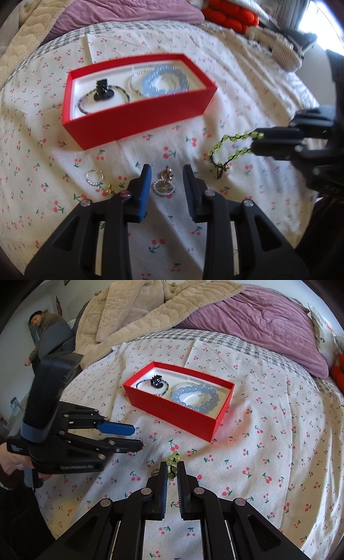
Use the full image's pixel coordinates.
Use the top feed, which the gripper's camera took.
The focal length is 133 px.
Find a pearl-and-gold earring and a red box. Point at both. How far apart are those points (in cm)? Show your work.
Pearl-and-gold earring: at (164, 183), depth ≈ 13.2 cm
Red box: at (137, 116), depth ≈ 13.1 cm
Offset across the image ≈ 7.4 cm
Depth offset = 13.2 - 13.1 = 0.1 cm
Total distance = √(offset across the image² + depth offset²) = √(7.4² + 0.1²) = 7.4 cm
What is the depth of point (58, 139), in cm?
12.8
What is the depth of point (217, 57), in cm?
29.7
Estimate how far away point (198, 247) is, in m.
0.098
